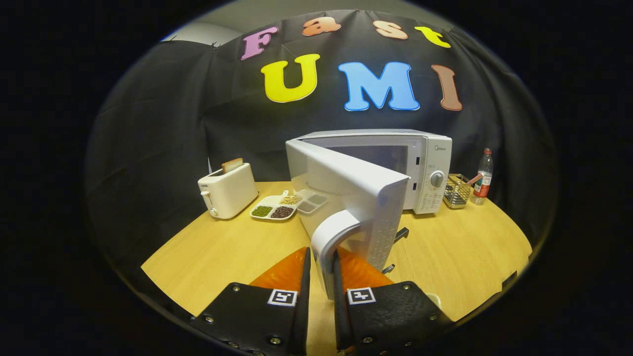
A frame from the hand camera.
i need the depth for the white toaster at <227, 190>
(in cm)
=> 47.6 centimeters
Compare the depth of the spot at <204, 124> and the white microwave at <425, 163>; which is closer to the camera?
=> the white microwave at <425, 163>
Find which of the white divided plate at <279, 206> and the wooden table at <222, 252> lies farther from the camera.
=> the white divided plate
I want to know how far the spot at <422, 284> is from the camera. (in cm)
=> 18.7 centimeters
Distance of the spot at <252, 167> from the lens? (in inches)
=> 33.1 inches
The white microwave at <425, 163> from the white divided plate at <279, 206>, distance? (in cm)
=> 47.8 centimeters
